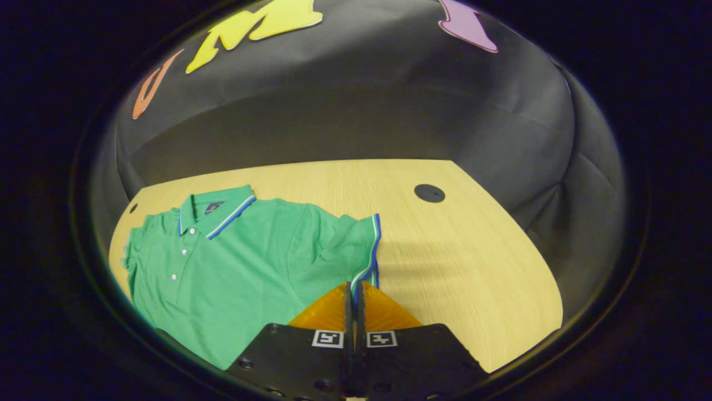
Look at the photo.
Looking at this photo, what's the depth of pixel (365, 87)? The depth is 242 mm.
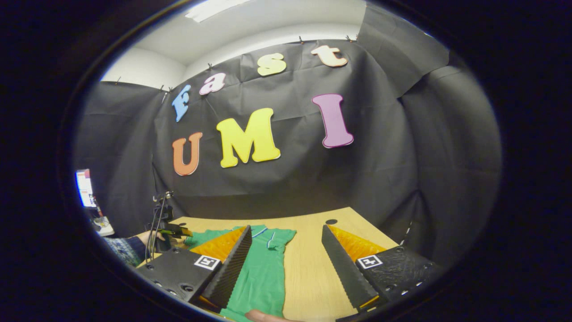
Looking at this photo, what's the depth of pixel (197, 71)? The depth is 888 mm.
